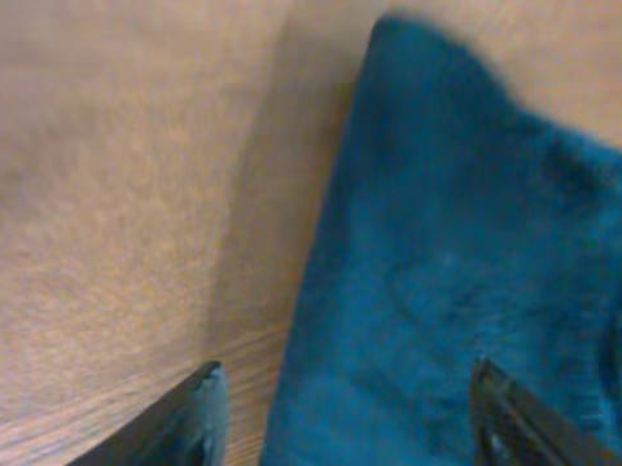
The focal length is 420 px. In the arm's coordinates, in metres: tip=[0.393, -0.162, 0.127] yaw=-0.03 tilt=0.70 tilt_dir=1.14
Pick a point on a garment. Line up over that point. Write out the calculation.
Garment: at (483, 258)
Where the gripper would land: (269, 340)
Offset right in the image ≈ 0.132 m
Offset up in the image ≈ 0.049 m
Image right, in the arm's axes = (cos(yaw), sin(yaw)) = (cos(-0.03), sin(-0.03)) = (1.000, -0.030)
Image up, in the arm's axes = (-sin(yaw), cos(yaw)) = (0.030, 1.000)
Move = offset right · image right + offset up · image up = 0.132 · (1.000, -0.030) + 0.049 · (0.030, 1.000) = (0.133, 0.045) m
Target = tip + move = (0.393, -0.162) + (0.133, 0.045) = (0.526, -0.117) m
Distance to move = √(0.133² + 0.045²) = 0.140 m
Lined up before moving (within 0.02 m)? 0.140 ≥ 0.02, so no
